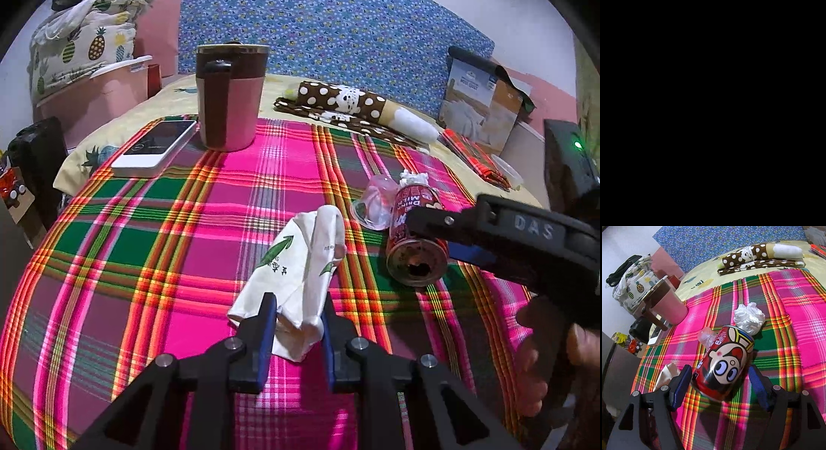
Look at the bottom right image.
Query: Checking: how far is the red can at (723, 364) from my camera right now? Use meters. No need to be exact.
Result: 0.11
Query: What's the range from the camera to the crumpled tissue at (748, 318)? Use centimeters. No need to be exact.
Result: 14
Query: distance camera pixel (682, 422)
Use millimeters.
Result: 130
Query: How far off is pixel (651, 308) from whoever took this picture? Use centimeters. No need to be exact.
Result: 24
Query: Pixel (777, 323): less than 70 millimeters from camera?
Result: no
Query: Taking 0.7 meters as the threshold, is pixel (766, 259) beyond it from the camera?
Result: no
